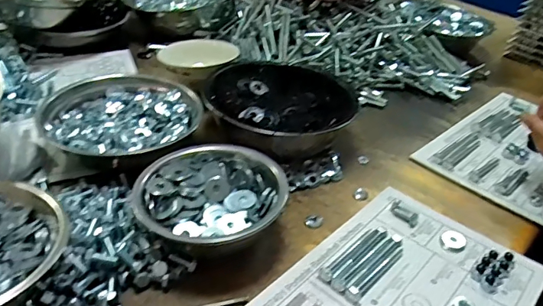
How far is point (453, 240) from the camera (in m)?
0.593
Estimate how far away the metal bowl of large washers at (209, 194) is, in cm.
56.7
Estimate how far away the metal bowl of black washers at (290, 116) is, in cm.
73.1
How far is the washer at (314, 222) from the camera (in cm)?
59.8
